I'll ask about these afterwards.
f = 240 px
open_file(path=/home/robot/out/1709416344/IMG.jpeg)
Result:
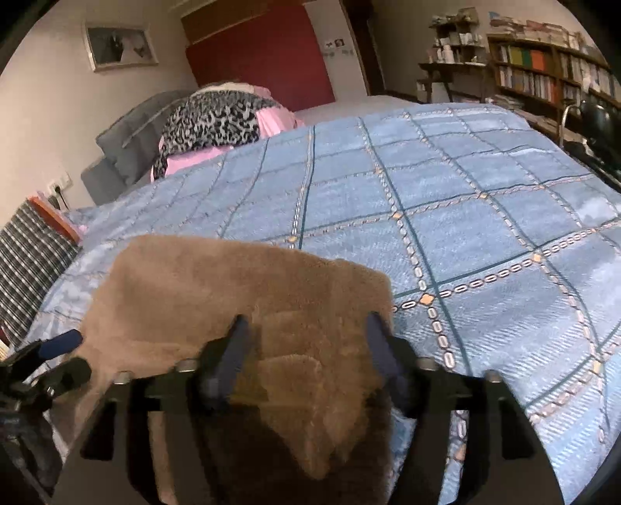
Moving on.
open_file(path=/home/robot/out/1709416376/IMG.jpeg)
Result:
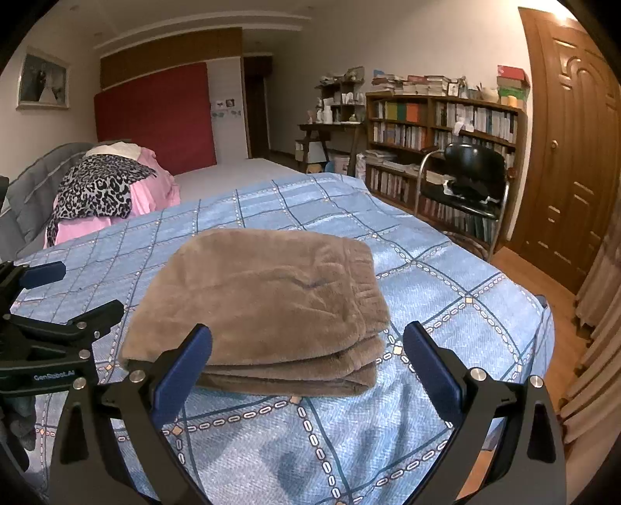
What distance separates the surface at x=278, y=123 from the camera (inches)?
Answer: 180.7 in
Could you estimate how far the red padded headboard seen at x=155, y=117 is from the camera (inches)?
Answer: 97.2 in
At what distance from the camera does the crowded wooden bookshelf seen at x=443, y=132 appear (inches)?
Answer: 62.2 in
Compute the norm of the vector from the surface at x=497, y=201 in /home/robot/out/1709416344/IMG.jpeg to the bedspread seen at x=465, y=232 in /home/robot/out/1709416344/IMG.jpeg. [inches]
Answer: 3.6 in
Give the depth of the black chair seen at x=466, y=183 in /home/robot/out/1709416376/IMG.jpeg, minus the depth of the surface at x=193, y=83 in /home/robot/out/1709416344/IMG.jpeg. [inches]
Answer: -57.6 in
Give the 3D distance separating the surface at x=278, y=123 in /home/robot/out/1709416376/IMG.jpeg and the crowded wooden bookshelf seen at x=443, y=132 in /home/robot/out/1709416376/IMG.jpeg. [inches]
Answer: 155.5 in
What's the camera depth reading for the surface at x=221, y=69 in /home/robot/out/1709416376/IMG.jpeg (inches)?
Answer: 109.6 in
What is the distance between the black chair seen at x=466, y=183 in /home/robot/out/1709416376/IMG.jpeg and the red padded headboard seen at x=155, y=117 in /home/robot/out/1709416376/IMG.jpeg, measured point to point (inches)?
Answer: 146.1 in
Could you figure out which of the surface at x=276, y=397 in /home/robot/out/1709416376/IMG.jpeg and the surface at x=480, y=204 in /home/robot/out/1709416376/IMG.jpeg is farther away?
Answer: the surface at x=480, y=204 in /home/robot/out/1709416376/IMG.jpeg
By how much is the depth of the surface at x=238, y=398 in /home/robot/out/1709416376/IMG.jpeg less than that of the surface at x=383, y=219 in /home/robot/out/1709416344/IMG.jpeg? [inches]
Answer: 2.8 in
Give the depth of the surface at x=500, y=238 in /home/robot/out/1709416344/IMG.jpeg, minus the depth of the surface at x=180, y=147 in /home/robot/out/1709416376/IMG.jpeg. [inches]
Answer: -103.7 in
